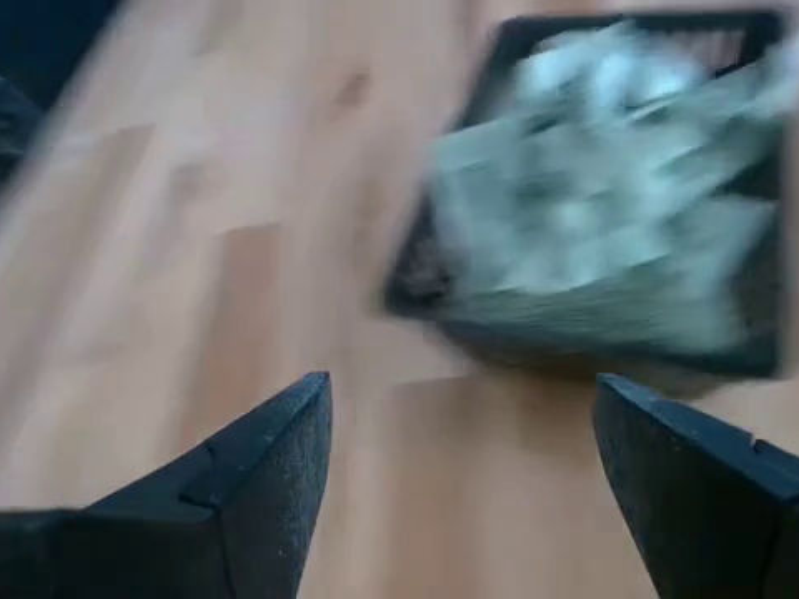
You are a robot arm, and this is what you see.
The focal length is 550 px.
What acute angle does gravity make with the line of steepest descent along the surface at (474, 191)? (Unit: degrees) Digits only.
57

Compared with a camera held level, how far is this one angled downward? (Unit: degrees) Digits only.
52

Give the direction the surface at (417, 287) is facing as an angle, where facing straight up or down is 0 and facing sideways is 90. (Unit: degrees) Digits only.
68

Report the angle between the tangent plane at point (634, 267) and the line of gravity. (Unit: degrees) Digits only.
82

